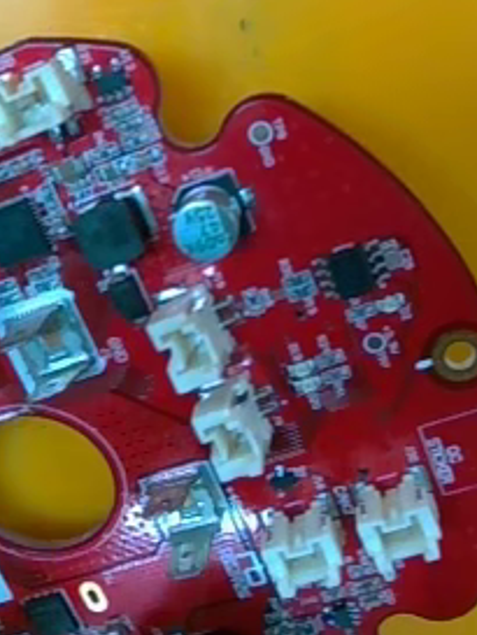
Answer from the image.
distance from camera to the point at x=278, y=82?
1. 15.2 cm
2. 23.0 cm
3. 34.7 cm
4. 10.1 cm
4.
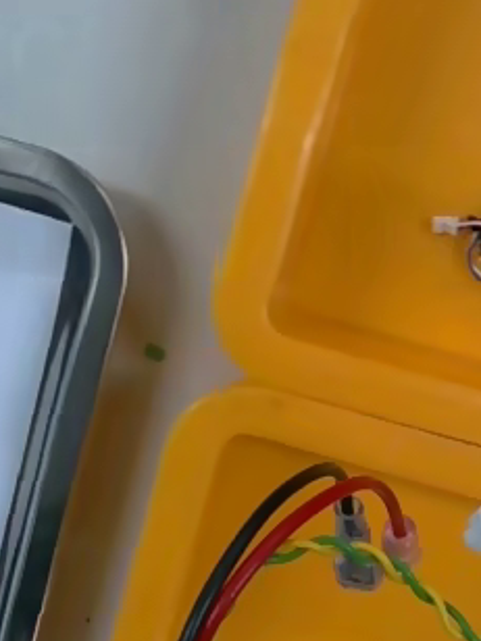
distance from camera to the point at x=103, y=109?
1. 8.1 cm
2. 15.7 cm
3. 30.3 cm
3.
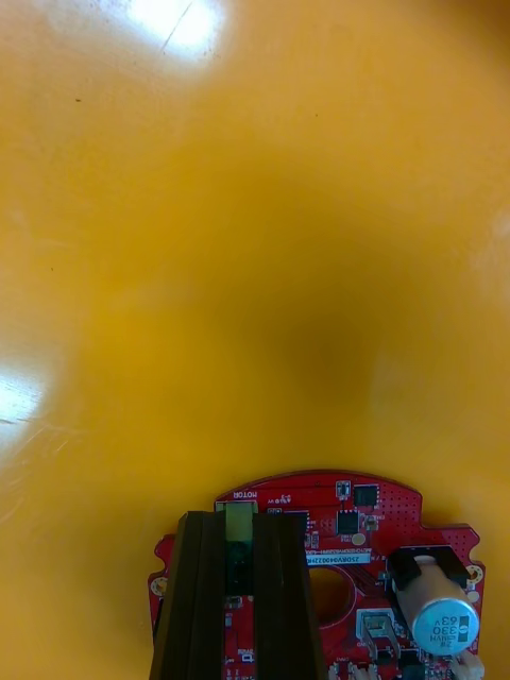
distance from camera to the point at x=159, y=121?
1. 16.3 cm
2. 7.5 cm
2.
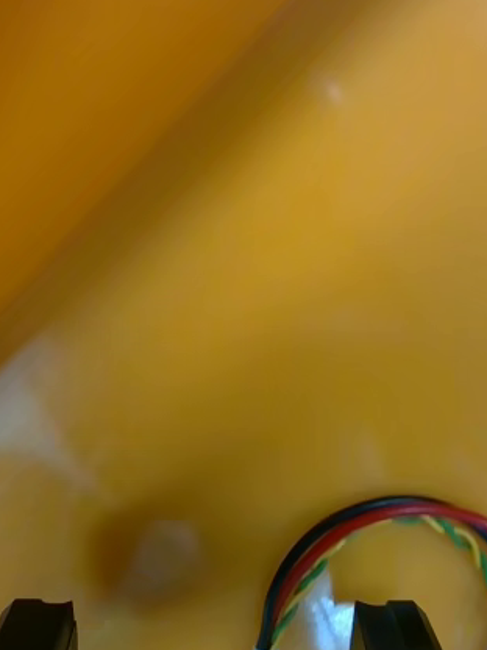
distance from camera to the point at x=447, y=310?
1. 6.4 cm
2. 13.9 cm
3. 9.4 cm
3.
